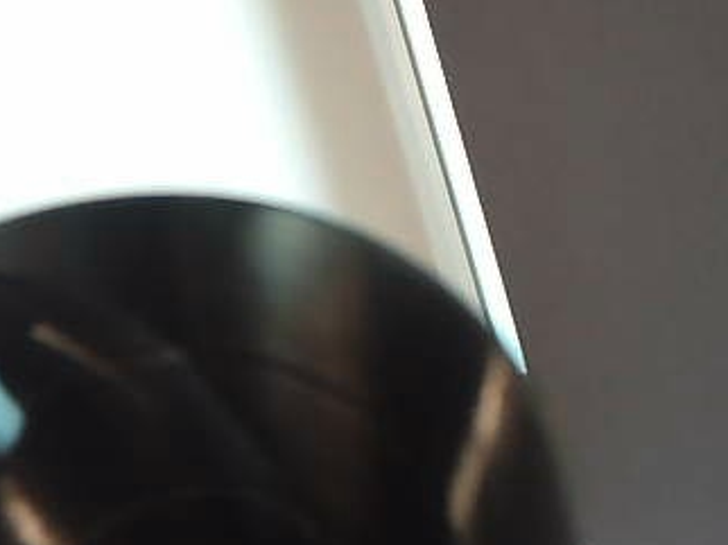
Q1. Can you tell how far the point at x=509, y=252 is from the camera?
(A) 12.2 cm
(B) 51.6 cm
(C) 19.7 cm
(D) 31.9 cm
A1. B

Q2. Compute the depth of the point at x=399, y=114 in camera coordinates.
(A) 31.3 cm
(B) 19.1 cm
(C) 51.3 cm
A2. C

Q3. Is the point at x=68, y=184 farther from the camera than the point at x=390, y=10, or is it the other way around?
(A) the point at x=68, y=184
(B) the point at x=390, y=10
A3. B

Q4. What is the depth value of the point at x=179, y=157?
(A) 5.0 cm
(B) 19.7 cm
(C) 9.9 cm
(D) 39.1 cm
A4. D

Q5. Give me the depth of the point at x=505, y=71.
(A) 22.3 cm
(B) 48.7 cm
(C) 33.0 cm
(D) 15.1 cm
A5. B

